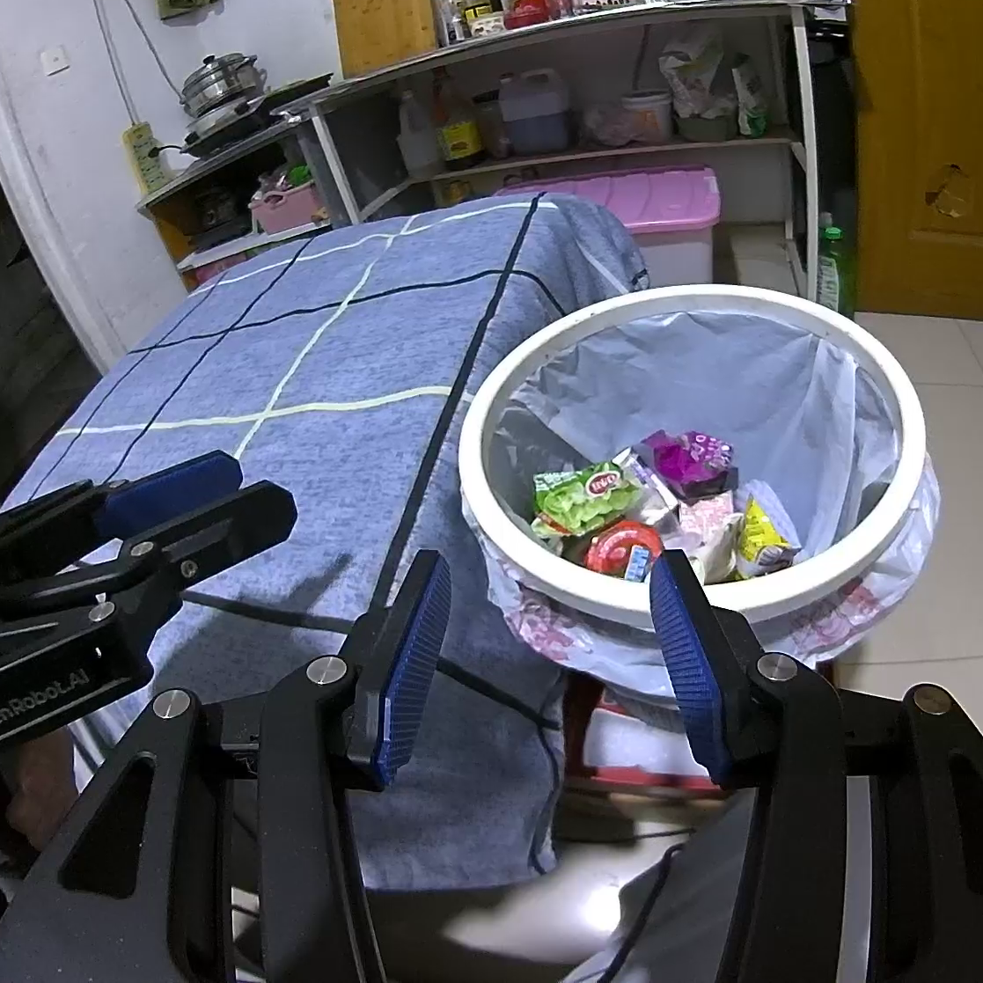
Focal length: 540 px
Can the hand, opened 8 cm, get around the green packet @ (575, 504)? yes
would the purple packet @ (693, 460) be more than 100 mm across no
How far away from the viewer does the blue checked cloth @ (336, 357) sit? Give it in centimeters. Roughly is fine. Roughly 39 cm from the viewpoint.
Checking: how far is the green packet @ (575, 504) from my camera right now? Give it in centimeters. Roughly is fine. Around 31 cm.
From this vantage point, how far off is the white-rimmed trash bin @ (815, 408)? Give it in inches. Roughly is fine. It's roughly 12 in from the lens.
